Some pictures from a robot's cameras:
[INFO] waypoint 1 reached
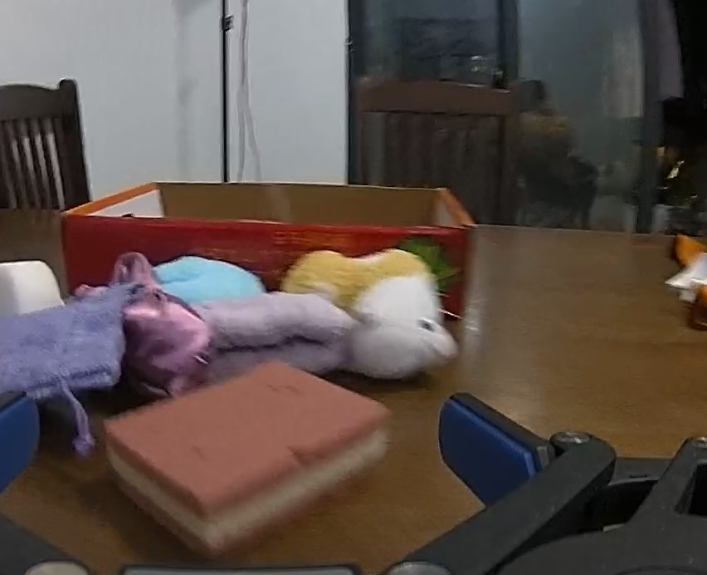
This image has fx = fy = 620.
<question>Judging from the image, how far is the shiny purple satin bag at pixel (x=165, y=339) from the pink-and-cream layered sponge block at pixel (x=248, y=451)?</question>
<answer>4.2 inches</answer>
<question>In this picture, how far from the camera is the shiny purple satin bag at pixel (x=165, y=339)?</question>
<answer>12.0 inches</answer>
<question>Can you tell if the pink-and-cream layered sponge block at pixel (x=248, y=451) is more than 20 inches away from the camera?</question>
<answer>No</answer>
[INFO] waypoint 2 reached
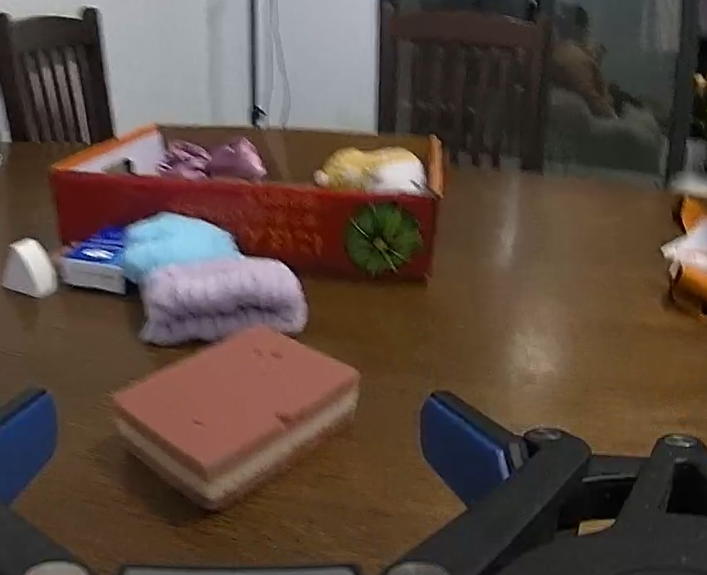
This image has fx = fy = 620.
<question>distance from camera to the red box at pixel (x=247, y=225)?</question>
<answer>18.4 inches</answer>
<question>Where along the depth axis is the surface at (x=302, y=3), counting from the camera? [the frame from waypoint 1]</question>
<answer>77.7 inches</answer>
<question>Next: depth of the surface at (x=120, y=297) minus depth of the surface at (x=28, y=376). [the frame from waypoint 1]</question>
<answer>1.8 inches</answer>
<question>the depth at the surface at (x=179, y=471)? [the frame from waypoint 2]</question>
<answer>9.7 inches</answer>
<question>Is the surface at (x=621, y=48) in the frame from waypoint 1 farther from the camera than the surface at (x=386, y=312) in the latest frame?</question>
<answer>Yes</answer>
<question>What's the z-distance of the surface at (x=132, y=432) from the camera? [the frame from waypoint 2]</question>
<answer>10.3 inches</answer>
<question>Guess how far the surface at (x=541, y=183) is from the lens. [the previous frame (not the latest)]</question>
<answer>88.9 inches</answer>
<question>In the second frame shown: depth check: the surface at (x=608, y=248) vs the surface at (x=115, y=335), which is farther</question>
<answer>The surface at (x=608, y=248)</answer>
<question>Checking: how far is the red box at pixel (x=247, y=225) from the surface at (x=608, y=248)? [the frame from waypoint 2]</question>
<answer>13.8 inches</answer>
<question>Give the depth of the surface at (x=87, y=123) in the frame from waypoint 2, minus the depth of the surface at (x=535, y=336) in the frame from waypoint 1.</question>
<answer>32.2 inches</answer>
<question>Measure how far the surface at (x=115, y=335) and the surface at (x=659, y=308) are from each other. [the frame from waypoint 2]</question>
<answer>16.0 inches</answer>
